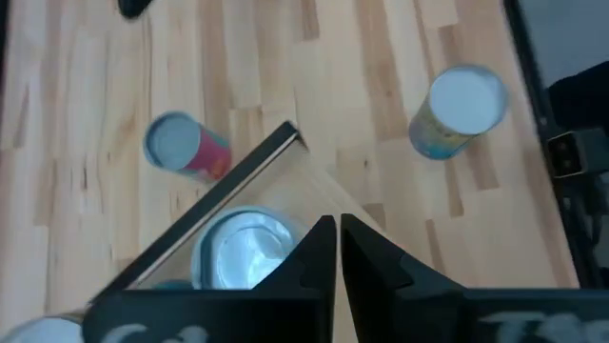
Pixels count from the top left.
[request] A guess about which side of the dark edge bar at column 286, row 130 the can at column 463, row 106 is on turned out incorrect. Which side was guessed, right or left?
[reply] Left.
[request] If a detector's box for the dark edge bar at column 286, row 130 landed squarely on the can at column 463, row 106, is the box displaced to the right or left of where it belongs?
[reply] Right.
